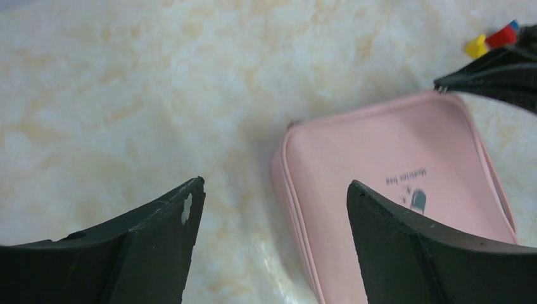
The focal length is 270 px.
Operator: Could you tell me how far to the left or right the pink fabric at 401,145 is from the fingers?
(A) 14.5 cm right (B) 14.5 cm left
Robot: A
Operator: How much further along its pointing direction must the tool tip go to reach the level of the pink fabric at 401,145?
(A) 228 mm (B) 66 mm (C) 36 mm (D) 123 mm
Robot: D
